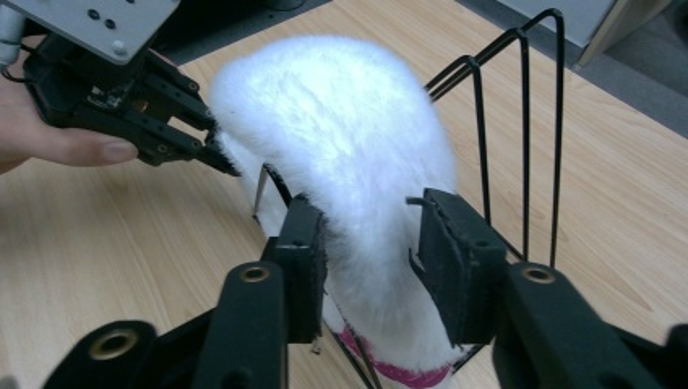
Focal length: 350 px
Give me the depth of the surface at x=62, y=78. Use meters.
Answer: 0.187 m
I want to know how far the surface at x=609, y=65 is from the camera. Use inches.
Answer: 49.7 in
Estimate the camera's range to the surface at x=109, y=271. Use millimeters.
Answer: 287 mm
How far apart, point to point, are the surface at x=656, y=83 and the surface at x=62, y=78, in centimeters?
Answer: 162.8 cm
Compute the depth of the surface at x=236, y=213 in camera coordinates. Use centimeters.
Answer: 31.4 cm
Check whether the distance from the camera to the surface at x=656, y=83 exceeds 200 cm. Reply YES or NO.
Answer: NO
